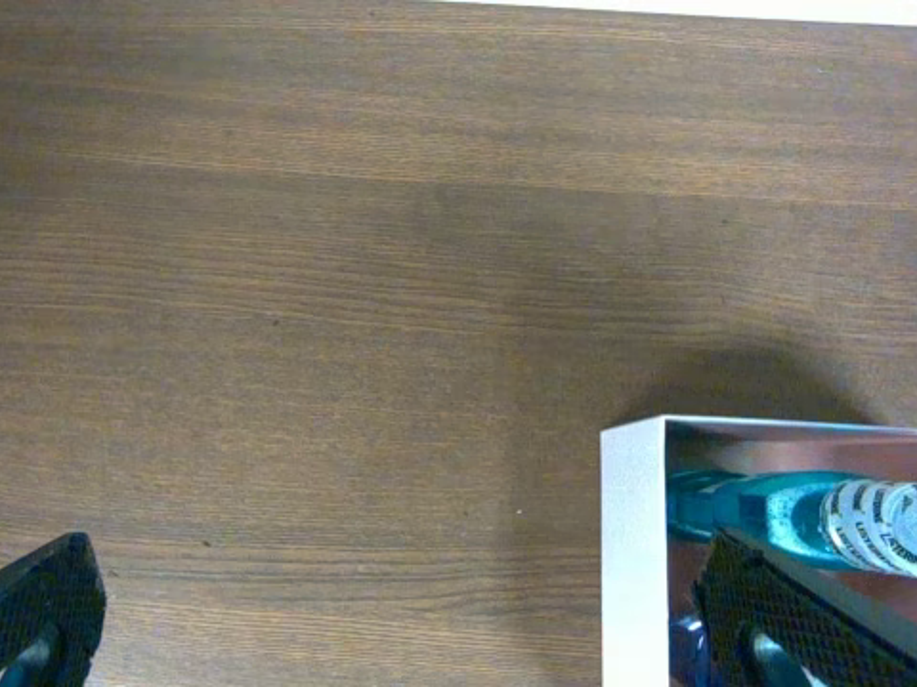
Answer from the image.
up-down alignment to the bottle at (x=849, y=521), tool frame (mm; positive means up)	-80
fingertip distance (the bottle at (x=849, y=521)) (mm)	203
